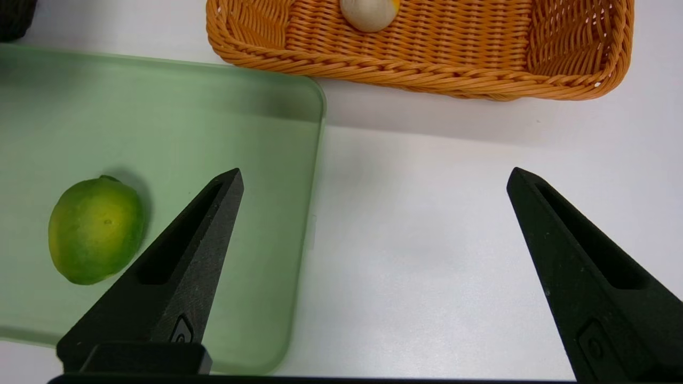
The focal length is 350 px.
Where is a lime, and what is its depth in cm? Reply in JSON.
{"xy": [96, 229], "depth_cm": 25.6}
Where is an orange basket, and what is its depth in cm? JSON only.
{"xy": [427, 69], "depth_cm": 23.6}
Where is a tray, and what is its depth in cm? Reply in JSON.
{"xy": [299, 159], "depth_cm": 31.9}
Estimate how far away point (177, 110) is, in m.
0.332
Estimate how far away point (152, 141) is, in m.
0.328
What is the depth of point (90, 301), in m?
0.306
